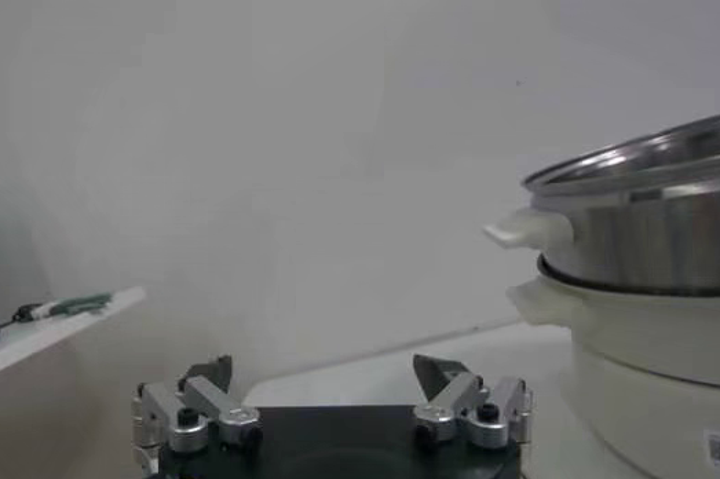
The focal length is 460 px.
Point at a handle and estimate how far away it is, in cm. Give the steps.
Location: (533, 229)
Edges: (486, 226), (573, 231)
Size in the image = √((573 - 486)² + (231 - 226)²) = 87 px
Real size ≈ 6.4 cm
Depth = focal length × real size / size in the image = 460 × 6.4 / 87 = 33.8 cm
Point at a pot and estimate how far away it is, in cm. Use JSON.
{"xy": [628, 220], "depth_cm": 26.1}
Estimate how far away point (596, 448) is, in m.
0.355
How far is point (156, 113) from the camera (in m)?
0.711
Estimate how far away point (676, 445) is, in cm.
27.5
